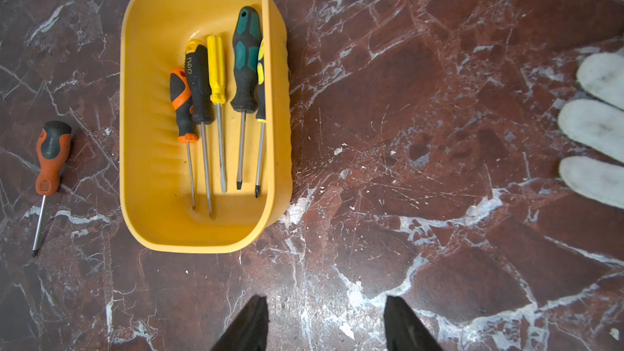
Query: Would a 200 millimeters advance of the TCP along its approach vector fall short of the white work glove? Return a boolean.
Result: false
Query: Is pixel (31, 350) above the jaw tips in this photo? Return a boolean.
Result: false
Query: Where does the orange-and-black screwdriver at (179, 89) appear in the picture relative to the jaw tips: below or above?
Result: above
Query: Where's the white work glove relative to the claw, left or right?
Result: right
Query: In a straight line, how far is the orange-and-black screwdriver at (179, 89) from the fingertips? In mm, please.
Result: 272 millimeters
